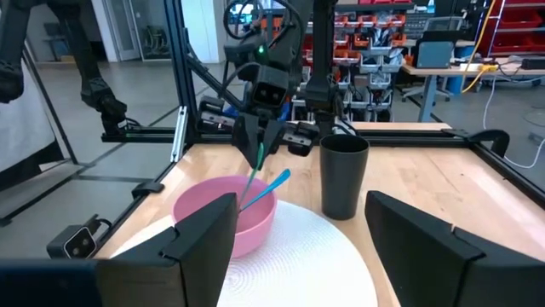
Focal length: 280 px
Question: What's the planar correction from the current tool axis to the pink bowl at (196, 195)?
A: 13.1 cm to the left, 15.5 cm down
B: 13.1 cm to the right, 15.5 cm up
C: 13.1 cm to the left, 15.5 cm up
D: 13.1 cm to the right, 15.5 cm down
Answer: A

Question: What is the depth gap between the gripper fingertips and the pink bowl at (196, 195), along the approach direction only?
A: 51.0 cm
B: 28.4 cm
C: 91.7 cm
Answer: B

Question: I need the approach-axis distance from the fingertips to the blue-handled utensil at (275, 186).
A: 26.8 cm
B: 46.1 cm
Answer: A

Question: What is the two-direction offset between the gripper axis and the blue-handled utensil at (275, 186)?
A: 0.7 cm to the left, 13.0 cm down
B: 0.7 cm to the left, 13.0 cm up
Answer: A

